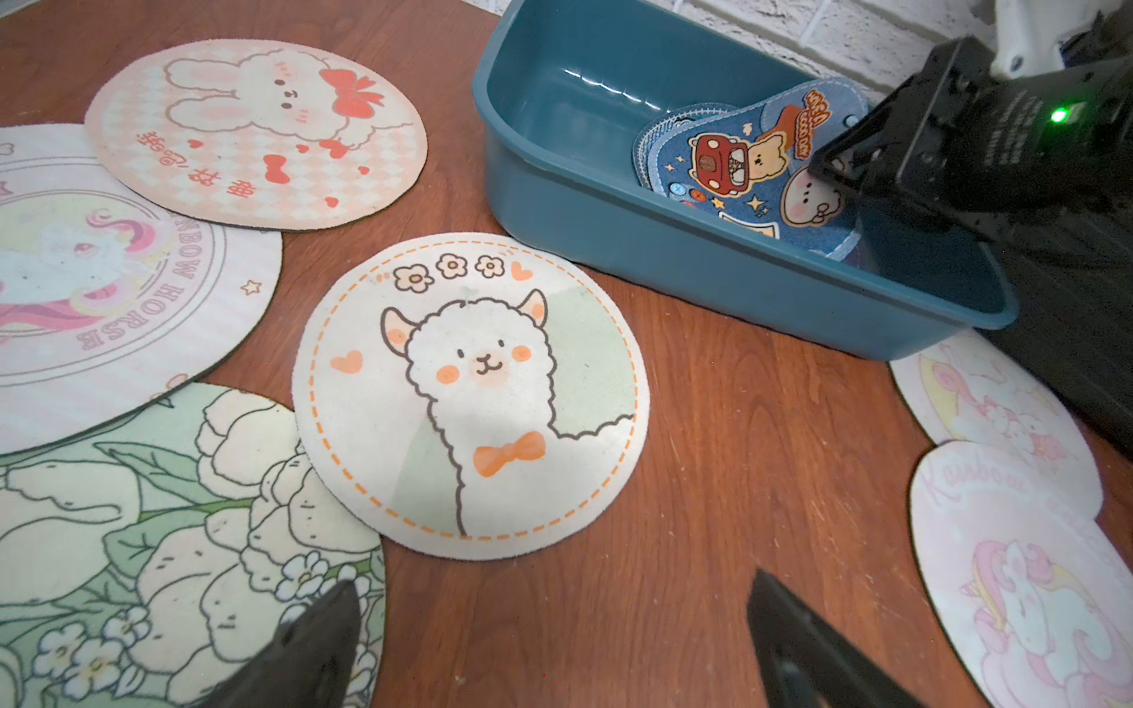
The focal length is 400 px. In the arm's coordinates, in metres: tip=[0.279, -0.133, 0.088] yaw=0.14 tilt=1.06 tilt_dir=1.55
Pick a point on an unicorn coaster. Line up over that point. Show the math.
Unicorn coaster: at (1028, 581)
Where the gripper would land: (506, 606)
Gap right in the image ~ 0.307 m
Gap up in the image ~ 0.015 m
Image right, in the arm's axes = (cos(yaw), sin(yaw)) = (cos(0.14), sin(0.14)) = (0.990, 0.140)
Image up, in the arm's axes = (-sin(yaw), cos(yaw)) = (-0.140, 0.990)
Move = gap right * image right + gap up * image up = 0.307 * (0.990, 0.140) + 0.015 * (-0.140, 0.990) = (0.302, 0.058) m
Goal = tip + move = (0.279, -0.133) + (0.302, 0.058) = (0.581, -0.075) m
Distance to move = sqrt(0.302**2 + 0.058**2) = 0.308 m
Lined up before the move (within 0.02 m)? 0.308 >= 0.02, so no
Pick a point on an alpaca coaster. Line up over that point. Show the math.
Alpaca coaster: at (470, 387)
Where the gripper would land: (506, 606)
Gap right in the image ~ -0.025 m
Gap up in the image ~ 0.088 m
Image right, in the arm's axes = (cos(yaw), sin(yaw)) = (cos(0.14), sin(0.14)) = (0.990, 0.140)
Image up, in the arm's axes = (-sin(yaw), cos(yaw)) = (-0.140, 0.990)
Move = gap right * image right + gap up * image up = -0.025 * (0.990, 0.140) + 0.088 * (-0.140, 0.990) = (-0.037, 0.084) m
Goal = tip + move = (0.279, -0.133) + (-0.037, 0.084) = (0.242, -0.049) m
Distance to move = sqrt((-0.037)**2 + 0.084**2) = 0.092 m
Lined up before the move (within 0.02 m)? 0.092 >= 0.02, so no
